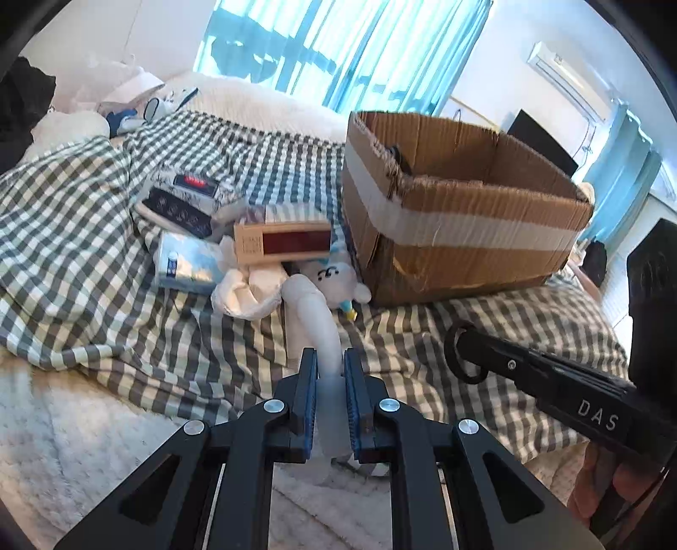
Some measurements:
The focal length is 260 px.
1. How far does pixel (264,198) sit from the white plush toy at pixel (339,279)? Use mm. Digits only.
192
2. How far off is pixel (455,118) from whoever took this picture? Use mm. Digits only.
1593
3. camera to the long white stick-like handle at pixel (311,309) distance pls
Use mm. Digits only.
132
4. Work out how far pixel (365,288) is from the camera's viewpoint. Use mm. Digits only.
226
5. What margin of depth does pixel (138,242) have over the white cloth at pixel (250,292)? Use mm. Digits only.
36
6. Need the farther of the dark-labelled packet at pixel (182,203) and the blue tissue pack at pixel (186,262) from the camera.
dark-labelled packet
